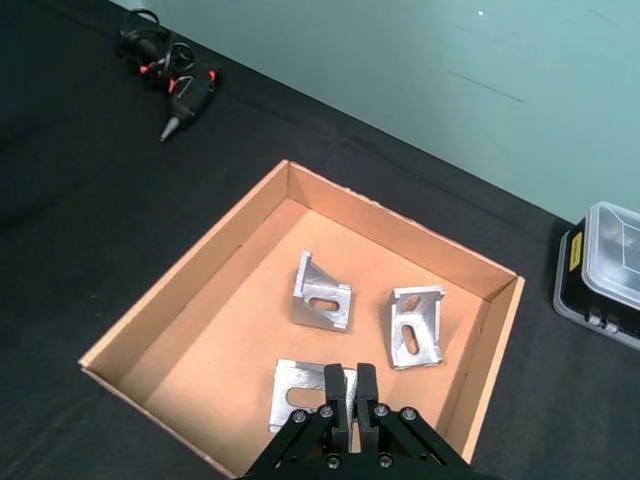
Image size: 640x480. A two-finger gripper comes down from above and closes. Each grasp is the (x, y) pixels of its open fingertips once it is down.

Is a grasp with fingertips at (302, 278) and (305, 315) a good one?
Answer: No

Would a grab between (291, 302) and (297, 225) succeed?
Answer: No

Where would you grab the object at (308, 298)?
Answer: [[305, 351], [318, 251]]

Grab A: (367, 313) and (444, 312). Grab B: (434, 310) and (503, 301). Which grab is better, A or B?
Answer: A

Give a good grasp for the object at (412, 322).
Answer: [[371, 334], [449, 326]]

